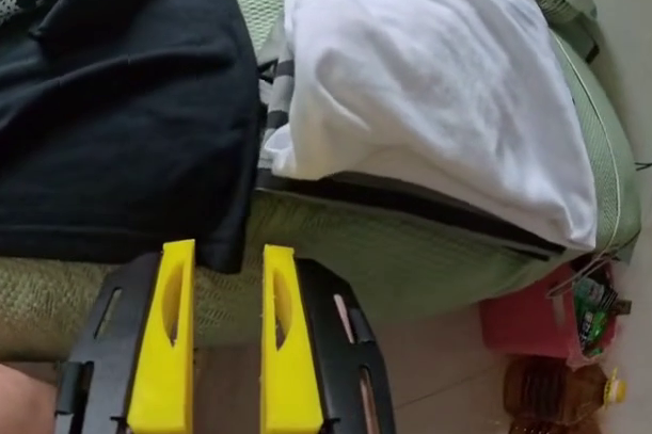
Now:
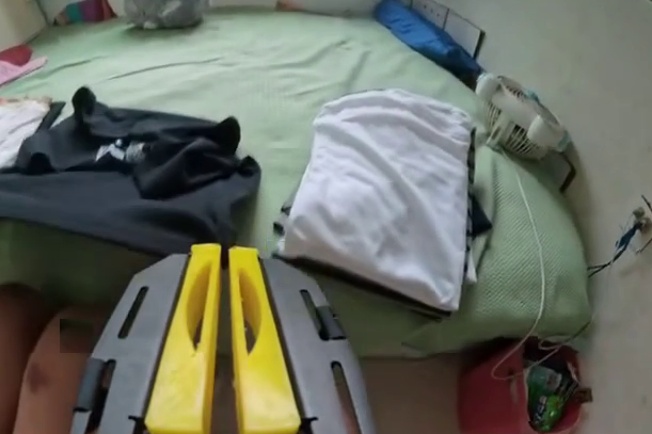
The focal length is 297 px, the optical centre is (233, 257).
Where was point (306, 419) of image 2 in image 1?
on the gripper
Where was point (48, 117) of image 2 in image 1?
out of view
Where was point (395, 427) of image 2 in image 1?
[420, 354]
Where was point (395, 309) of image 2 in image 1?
[491, 247]
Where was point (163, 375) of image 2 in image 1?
moved
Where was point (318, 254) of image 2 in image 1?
[379, 156]
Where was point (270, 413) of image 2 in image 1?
moved
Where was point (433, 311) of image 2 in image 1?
[550, 248]
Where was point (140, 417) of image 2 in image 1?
on the gripper
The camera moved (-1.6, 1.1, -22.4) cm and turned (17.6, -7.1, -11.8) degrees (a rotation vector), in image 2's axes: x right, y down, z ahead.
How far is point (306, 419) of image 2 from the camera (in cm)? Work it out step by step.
Match in image 1: it moves with the camera, so can't triangulate
Depth ≈ 6.2 cm
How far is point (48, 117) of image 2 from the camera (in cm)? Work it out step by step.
Match in image 1: out of view, so can't triangulate
Depth ≈ 58.7 cm
